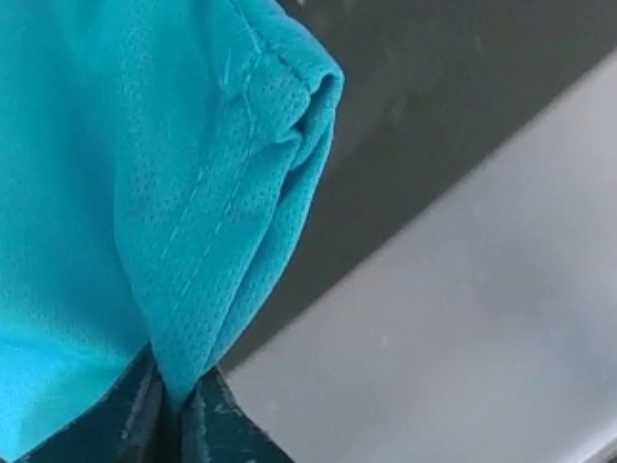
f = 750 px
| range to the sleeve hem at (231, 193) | 13 centimeters |
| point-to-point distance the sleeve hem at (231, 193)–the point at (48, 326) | 7 centimeters |
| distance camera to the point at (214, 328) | 13 centimeters |
